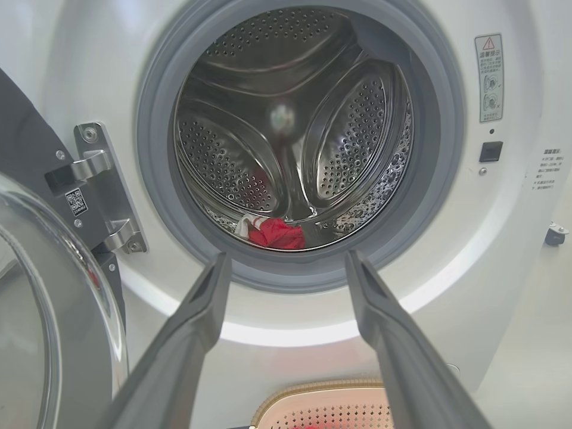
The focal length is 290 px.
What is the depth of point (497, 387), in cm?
50.9
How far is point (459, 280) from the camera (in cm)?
34.3
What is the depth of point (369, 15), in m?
0.226
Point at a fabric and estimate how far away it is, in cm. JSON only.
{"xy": [276, 236], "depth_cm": 39.9}
